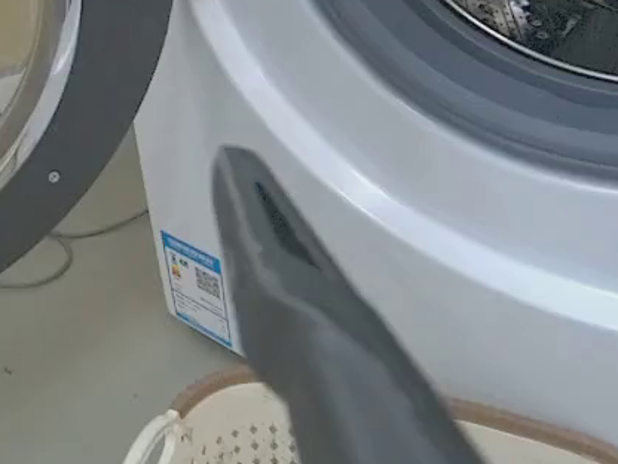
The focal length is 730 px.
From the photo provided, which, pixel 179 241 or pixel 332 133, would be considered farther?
pixel 179 241

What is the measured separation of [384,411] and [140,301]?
2.467 ft

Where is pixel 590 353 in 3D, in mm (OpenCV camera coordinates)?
(146, 64, 481)

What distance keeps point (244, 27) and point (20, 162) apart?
0.593 ft

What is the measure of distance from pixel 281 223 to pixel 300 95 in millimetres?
420

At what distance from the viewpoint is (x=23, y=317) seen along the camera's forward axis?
30.54 inches

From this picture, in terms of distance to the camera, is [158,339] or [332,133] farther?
[158,339]

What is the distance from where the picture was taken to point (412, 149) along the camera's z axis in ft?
1.599

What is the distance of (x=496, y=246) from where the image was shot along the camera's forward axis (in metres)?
0.492

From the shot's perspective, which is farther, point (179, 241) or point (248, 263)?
point (179, 241)

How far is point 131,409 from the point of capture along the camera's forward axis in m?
0.693

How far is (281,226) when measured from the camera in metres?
0.098

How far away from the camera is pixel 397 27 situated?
0.458m

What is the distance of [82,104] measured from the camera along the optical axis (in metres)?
0.428

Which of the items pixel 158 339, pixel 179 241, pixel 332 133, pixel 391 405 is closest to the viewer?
pixel 391 405

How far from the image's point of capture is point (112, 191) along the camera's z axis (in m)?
0.954

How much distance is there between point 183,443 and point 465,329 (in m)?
0.194

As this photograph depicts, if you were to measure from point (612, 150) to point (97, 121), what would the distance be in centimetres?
27.4

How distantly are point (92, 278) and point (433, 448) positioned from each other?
794 mm

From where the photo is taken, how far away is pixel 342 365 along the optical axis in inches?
3.23

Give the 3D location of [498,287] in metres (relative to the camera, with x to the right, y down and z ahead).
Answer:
(0.104, 0.030, 0.490)

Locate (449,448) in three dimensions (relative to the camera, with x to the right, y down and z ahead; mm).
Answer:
(12, 19, 77)

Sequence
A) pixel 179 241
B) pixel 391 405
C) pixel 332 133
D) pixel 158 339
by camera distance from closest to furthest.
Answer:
pixel 391 405 < pixel 332 133 < pixel 179 241 < pixel 158 339
